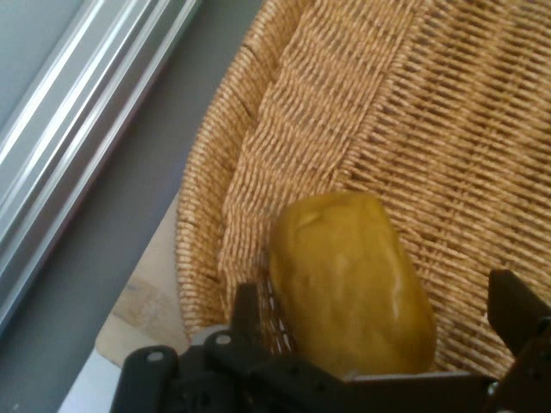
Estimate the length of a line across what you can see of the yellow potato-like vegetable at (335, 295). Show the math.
Real size ~ 5.3 cm
Opposite edges: (285, 315), (412, 266)
Size in the image = sqrt((412 - 285)**2 + (315 - 266)**2) = 136 px
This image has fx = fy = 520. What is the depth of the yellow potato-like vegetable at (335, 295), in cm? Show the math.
Distance = focal length * real size / size in the image = 520 * 5.3 / 136 = 20.3 cm
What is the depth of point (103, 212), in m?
0.450
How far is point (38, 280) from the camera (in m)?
0.443
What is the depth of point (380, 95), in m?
0.269
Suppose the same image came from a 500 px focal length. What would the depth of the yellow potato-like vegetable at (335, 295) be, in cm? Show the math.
Distance = focal length * real size / size in the image = 500 * 5.3 / 136 = 19.5 cm
